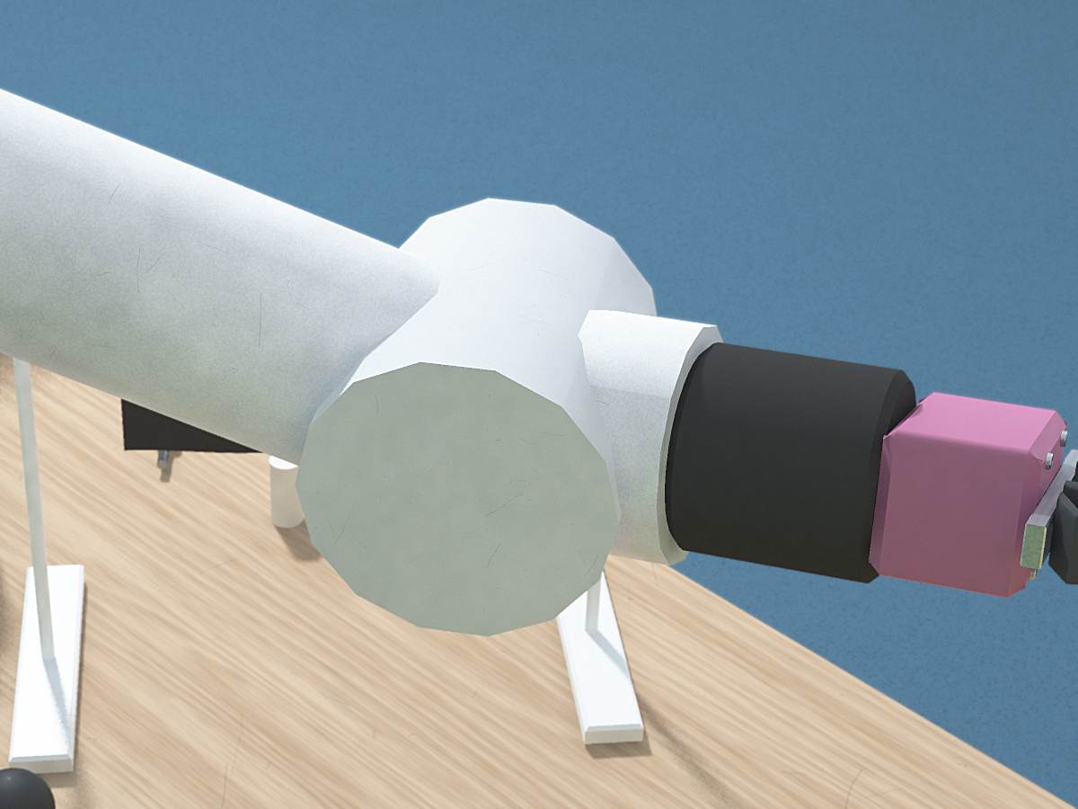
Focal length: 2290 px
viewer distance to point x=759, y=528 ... 0.69 meters
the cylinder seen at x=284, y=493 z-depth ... 1.30 meters
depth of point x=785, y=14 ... 3.61 meters
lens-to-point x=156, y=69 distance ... 3.33 meters
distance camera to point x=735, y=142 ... 3.20 meters
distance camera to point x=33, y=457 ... 1.11 meters
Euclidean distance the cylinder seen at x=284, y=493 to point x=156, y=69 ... 2.14 meters
